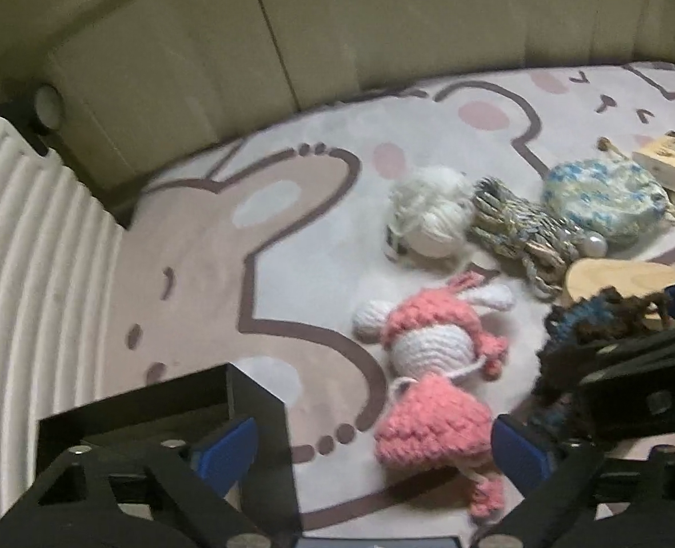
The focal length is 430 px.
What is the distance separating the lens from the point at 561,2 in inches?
13.25

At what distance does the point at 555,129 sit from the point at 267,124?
28.7 cm

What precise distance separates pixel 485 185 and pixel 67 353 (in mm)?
341

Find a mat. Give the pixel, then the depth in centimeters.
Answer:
[284,271], 31.5 centimeters

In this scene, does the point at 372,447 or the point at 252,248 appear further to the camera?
the point at 252,248

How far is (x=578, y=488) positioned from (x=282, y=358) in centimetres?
22.5

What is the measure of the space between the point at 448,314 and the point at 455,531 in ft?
0.384

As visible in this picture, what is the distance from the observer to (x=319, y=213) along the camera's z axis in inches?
13.41

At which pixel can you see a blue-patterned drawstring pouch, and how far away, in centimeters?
[604, 202], 25.2 centimeters

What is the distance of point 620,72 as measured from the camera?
1.243 feet

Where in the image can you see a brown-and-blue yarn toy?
(576, 328)

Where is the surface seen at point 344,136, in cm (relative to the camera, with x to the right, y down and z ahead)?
(0.5, -12.9, 38.9)

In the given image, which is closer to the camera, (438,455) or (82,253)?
(438,455)

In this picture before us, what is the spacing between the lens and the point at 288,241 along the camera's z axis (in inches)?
13.09

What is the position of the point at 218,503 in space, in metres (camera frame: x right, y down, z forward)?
(-0.023, 0.042, 0.069)

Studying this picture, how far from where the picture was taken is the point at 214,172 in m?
0.405

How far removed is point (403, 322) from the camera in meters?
0.221

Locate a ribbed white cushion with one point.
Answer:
[4, 305]

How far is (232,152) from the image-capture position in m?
0.414

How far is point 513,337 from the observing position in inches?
9.46

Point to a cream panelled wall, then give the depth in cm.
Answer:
[376, 20], 35.8 cm

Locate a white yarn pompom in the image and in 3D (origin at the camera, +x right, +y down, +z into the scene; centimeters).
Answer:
[433,217], at (5.9, -3.6, 26.1)

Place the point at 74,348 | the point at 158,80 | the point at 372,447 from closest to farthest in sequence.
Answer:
1. the point at 372,447
2. the point at 74,348
3. the point at 158,80
